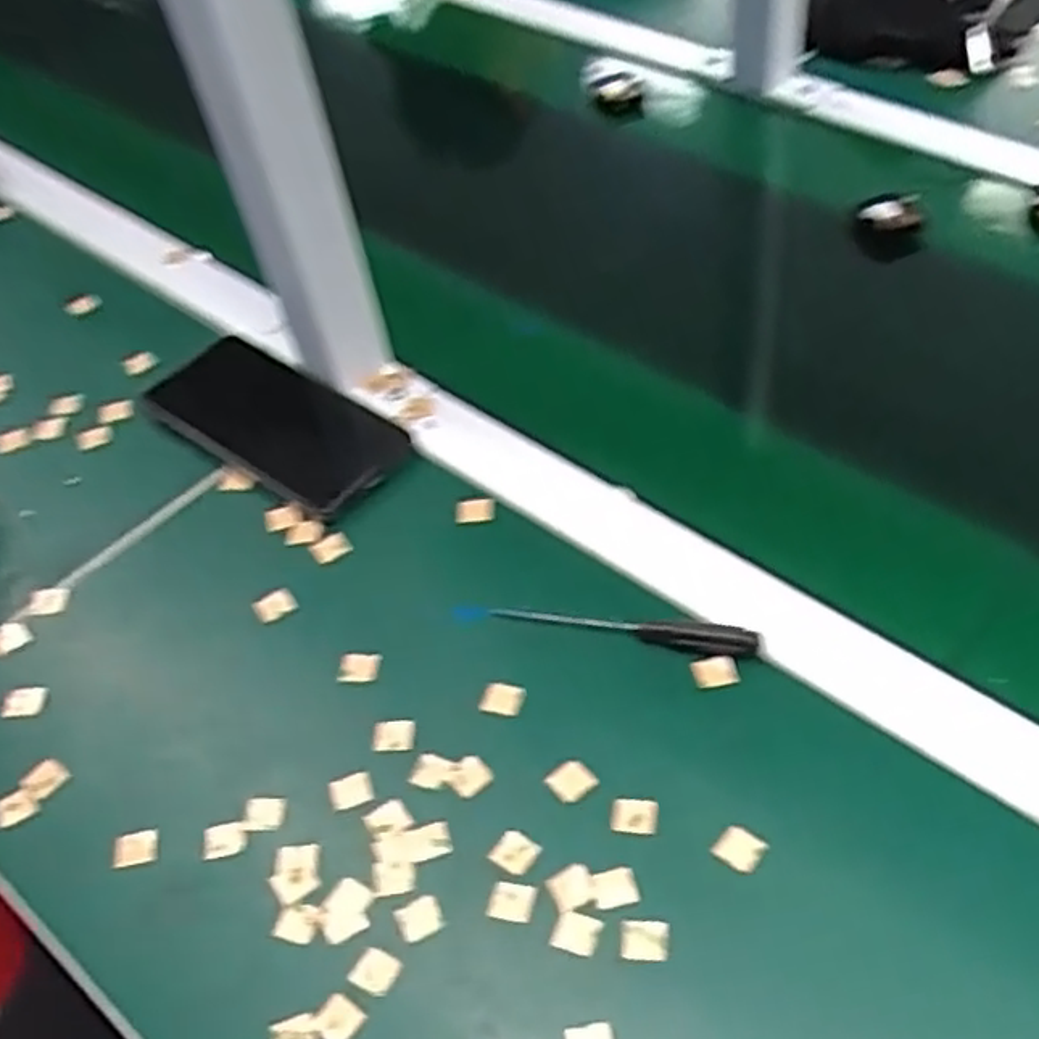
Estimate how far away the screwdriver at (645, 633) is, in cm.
49.2
